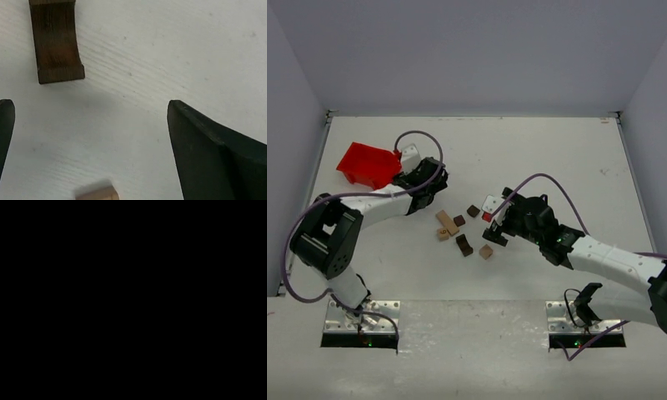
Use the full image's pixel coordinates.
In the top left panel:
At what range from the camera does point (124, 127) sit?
0.744 feet

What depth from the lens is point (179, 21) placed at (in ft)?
0.76

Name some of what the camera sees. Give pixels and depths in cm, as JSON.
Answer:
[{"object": "dark arched block", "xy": [56, 37], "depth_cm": 19.1}]

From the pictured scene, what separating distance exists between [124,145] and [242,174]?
15.7 cm

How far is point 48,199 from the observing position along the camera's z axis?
213mm

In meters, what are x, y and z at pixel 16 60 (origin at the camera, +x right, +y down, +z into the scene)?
(-0.082, -0.027, 0.197)

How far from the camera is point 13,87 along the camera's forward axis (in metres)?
0.20

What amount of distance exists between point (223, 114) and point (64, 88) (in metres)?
0.14

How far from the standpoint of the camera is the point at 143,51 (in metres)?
0.23

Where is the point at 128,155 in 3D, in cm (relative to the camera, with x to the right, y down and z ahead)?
(-0.5, 4.2, 23.0)

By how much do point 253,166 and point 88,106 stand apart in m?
0.16

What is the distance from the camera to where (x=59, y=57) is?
193 mm

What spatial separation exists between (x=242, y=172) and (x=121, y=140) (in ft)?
0.51

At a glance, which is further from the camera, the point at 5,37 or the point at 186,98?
the point at 186,98

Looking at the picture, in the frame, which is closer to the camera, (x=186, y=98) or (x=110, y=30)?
(x=110, y=30)

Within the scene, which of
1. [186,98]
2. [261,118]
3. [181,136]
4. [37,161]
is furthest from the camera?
[261,118]

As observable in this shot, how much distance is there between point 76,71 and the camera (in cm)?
19.3

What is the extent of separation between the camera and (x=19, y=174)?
0.20 metres
